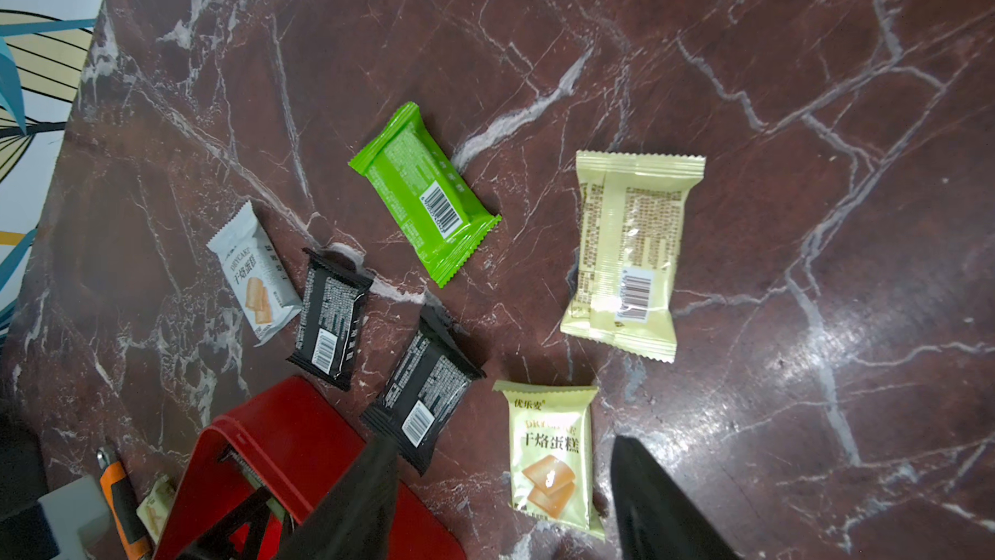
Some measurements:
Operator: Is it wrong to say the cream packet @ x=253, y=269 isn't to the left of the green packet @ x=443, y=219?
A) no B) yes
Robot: B
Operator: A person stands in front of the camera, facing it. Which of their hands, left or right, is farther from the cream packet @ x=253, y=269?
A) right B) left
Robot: B
